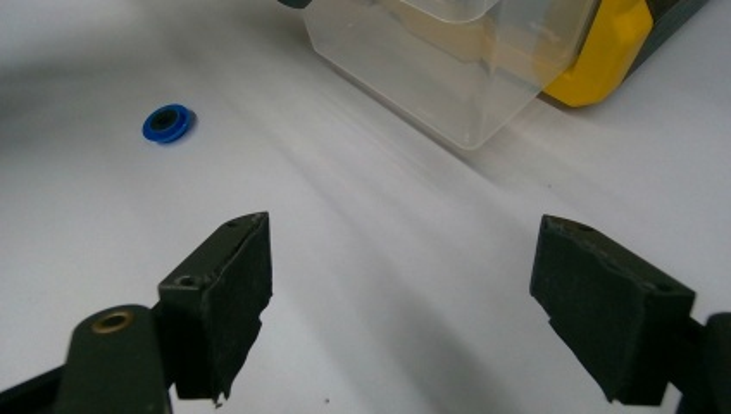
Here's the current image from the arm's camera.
What is the distance between the camera and the blue disc?
a. 226 mm b. 1569 mm c. 823 mm d. 431 mm
Answer: a.
Confirm or deny: the blue disc is wider than 70 mm.
a. No b. Yes
Answer: a.
